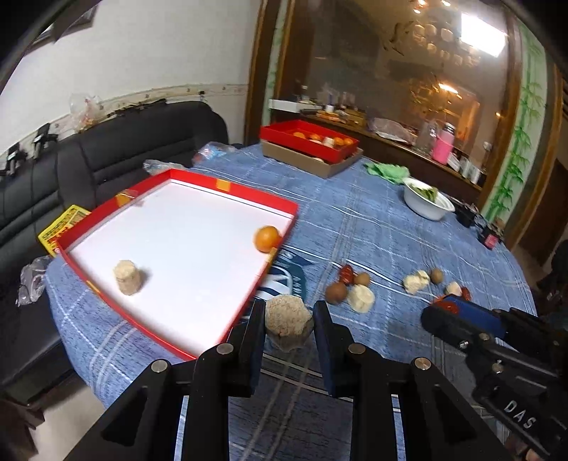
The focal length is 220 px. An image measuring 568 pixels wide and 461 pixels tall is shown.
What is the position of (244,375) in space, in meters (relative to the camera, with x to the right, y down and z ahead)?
(-0.015, 0.044, 0.069)

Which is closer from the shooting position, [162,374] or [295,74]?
[162,374]

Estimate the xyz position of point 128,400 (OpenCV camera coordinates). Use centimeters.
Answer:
(-5.2, 4.9, 4.5)

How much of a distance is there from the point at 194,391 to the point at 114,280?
0.687ft

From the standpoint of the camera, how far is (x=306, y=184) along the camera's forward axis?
438 mm

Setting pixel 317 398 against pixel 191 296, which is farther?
pixel 191 296

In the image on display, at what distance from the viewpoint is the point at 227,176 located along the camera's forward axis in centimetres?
43.0

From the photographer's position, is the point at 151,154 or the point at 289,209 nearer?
the point at 289,209

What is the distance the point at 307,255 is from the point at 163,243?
0.618 feet

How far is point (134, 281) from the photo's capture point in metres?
0.18

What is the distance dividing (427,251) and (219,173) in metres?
0.45

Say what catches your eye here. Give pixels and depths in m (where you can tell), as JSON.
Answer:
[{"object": "red tray", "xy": [107, 220], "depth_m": 0.248}, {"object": "beige crumbly chunk", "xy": [287, 316], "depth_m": 0.110}, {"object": "black sofa", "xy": [89, 160]}]

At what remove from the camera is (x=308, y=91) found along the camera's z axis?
1118 millimetres

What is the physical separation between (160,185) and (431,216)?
58.0 centimetres

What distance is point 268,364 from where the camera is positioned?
17.2cm

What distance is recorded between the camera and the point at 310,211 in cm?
37.1

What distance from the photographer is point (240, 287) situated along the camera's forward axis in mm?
223

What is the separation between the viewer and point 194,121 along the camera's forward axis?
1.04 m
